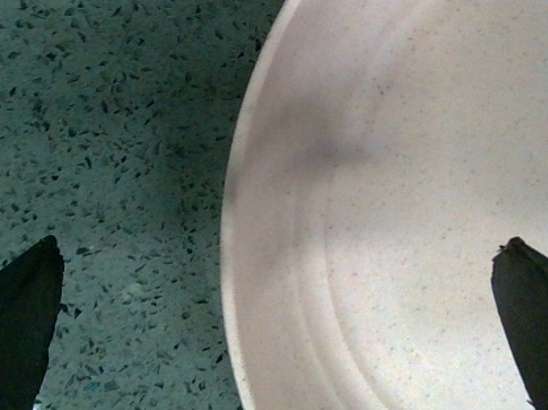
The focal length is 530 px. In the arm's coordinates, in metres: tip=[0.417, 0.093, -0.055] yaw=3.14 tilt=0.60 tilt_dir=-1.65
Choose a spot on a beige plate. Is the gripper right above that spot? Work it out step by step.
Beige plate: at (447, 103)
Going straight down, the gripper lands at: (259, 243)
Error right in the picture ≈ 0.052 m
Error up in the picture ≈ 0.037 m
Picture right, in the arm's axes = (cos(yaw), sin(yaw)) = (cos(3.14), sin(3.14)) = (-1.000, 0.002)
Picture up, in the arm's axes = (-sin(yaw), cos(yaw)) = (-0.002, -1.000)
Move = error right × picture right + error up × picture up = 0.052 × (-1.000, 0.002) + 0.037 × (-0.002, -1.000) = (-0.052, -0.037) m
New position = tip + move = (0.417, 0.093) + (-0.052, -0.037) = (0.365, 0.056) m
Distance to move = √((-0.052)² + (-0.037)²) = 0.064 m
Lined up (within 0.02 m)? 0.064 ≥ 0.02, so no
